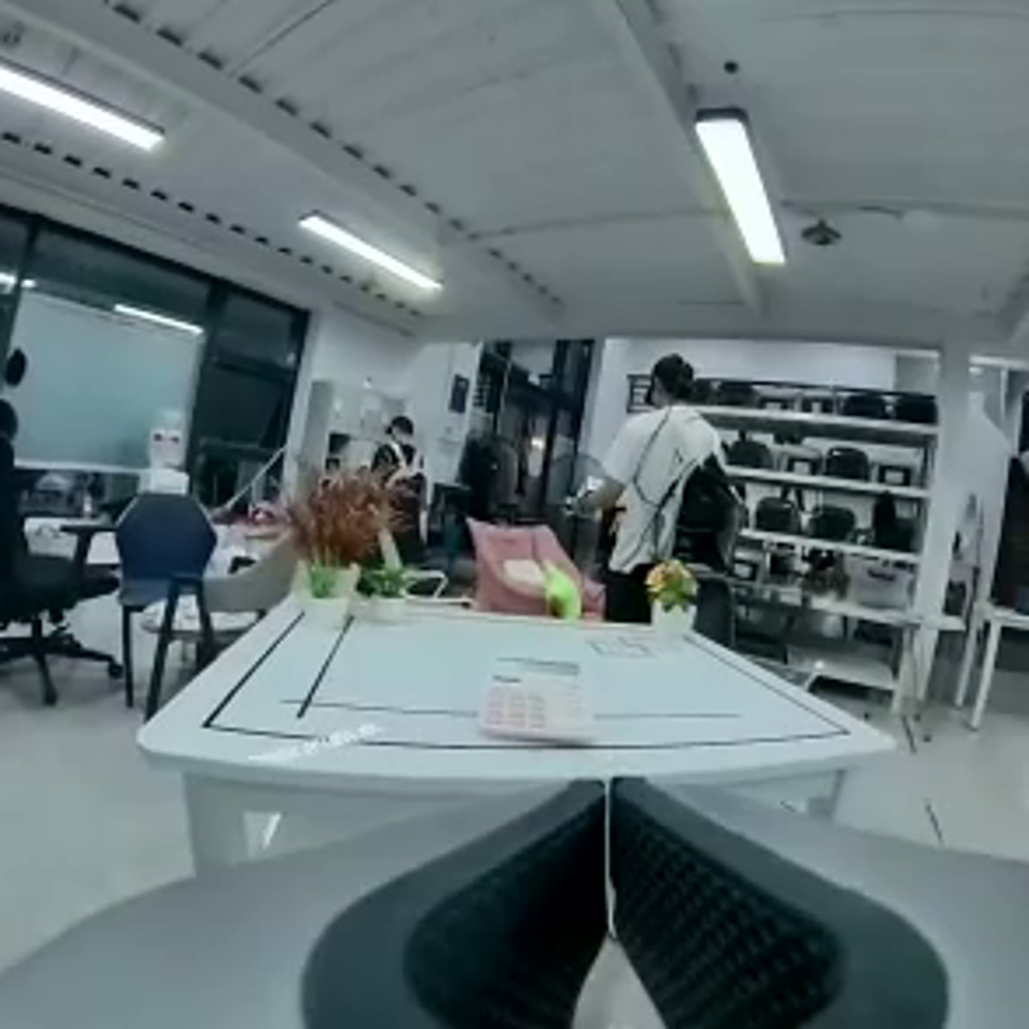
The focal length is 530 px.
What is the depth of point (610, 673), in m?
0.755
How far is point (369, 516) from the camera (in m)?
0.786
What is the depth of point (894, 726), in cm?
275.3
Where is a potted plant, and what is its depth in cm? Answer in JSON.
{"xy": [673, 586], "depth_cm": 100.0}
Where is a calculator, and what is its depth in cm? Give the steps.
Pixel: (533, 701)
Opposite edges: (484, 700), (586, 700)
Size in pixels = 586 - 484 = 102 px
Physical size ≈ 10.9 cm
Distance = focal length × physical size / size in pixels = 530 × 10.9 / 102 = 56.6 cm
